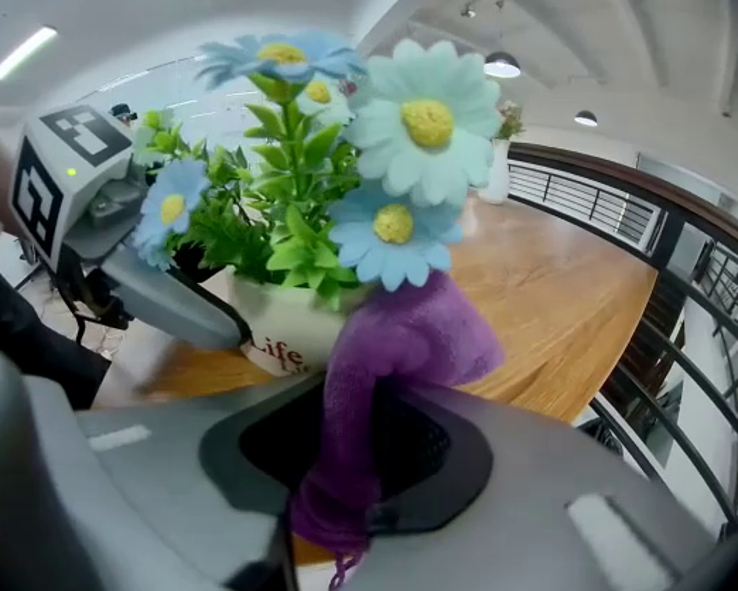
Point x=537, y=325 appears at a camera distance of 0.196m.
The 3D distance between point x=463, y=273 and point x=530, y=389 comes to 0.166m.
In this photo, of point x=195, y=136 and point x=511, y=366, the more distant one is point x=195, y=136.
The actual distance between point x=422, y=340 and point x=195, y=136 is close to 3.563m.
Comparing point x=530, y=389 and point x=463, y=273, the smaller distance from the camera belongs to point x=530, y=389.
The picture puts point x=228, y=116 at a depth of 1.864m.
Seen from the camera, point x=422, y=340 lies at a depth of 0.105m.
